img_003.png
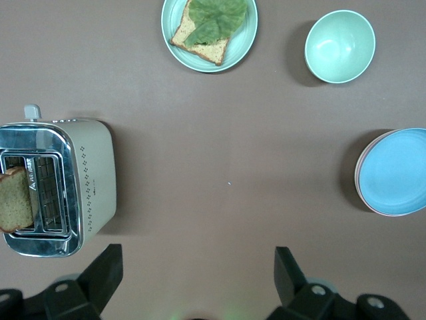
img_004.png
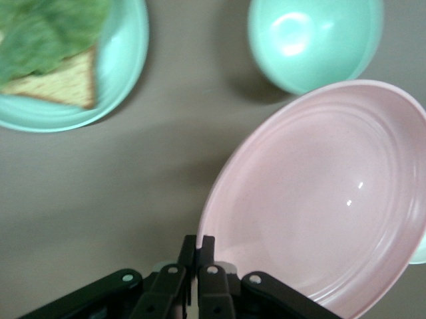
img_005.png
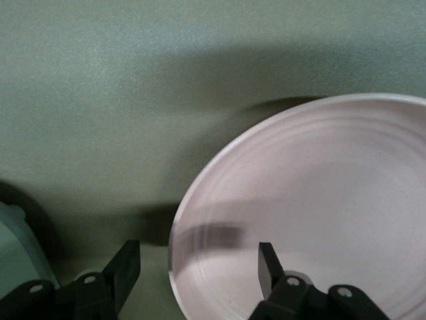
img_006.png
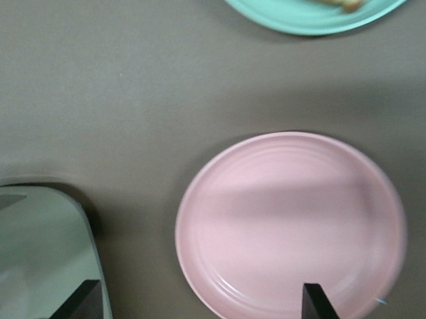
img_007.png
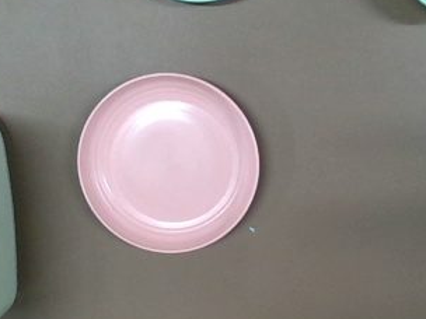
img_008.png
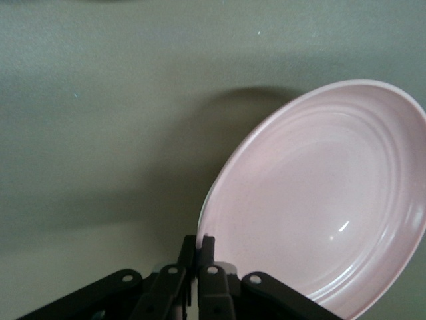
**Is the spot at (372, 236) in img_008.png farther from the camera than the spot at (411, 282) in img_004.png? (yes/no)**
no

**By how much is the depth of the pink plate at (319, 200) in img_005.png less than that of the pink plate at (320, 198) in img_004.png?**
0.032 meters

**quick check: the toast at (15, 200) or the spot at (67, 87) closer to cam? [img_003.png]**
the toast at (15, 200)

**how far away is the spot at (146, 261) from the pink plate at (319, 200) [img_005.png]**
approx. 0.123 meters

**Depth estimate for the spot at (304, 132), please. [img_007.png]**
approx. 0.597 meters

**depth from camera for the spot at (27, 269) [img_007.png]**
approx. 0.645 meters

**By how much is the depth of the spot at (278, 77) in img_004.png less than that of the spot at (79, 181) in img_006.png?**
0.059 meters

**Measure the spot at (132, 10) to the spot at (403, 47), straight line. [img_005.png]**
approx. 0.138 meters

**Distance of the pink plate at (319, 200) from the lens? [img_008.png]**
approx. 0.187 meters

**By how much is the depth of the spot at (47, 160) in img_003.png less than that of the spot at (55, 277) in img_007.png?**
0.182 meters

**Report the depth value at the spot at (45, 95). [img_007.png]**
approx. 0.610 meters

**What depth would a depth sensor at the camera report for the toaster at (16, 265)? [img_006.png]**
approx. 0.226 meters

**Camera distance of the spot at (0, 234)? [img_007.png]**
approx. 0.586 meters

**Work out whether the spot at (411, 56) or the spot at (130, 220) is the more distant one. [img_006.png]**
the spot at (130, 220)

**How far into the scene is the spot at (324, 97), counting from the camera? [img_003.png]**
approx. 0.567 meters

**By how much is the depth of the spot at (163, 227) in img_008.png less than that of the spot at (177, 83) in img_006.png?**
0.068 meters

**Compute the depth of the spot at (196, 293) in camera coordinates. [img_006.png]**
approx. 0.343 meters

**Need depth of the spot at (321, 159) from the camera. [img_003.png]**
approx. 0.595 meters

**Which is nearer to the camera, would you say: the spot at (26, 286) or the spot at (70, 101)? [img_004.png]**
the spot at (70, 101)

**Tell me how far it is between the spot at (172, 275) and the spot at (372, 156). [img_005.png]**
approx. 0.137 meters

